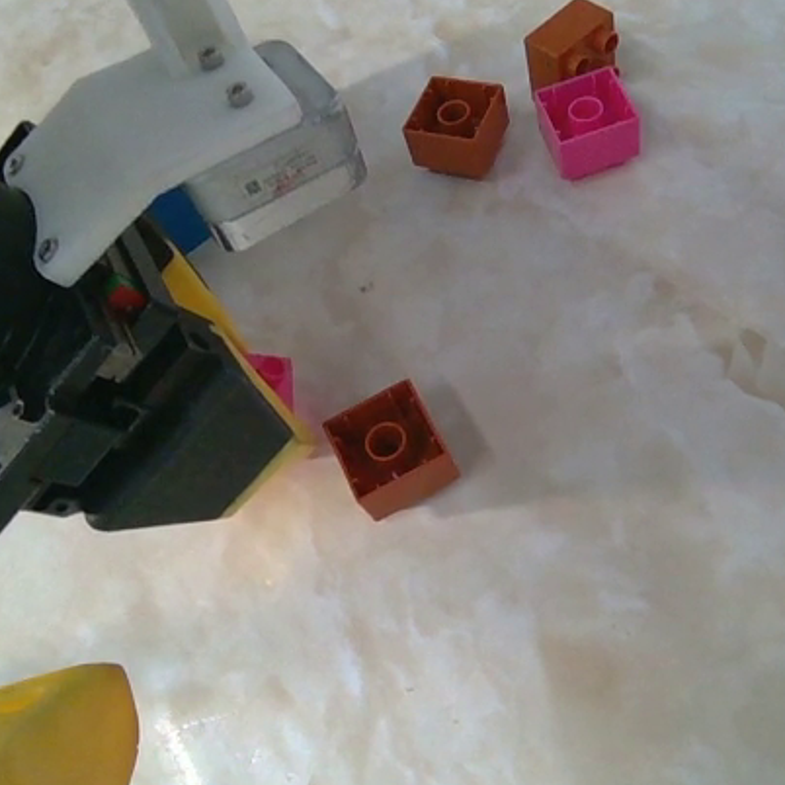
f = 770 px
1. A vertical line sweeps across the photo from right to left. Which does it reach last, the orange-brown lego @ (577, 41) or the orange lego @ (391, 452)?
The orange lego
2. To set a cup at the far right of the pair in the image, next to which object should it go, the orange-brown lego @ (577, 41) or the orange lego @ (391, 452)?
The orange-brown lego
